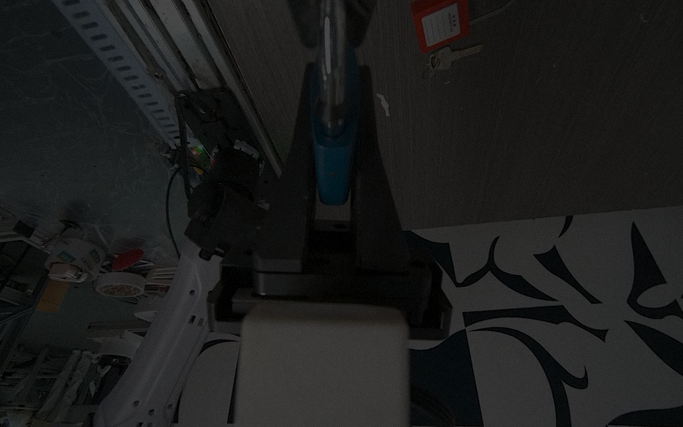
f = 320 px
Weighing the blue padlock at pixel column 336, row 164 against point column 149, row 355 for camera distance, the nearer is the blue padlock at pixel column 336, row 164.
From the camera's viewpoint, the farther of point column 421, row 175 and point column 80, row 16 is point column 421, row 175.
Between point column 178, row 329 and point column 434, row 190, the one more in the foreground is point column 178, row 329.
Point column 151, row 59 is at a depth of 0.331 m.
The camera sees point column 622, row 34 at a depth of 0.316 m.
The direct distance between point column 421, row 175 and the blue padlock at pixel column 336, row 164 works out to 0.396 m.
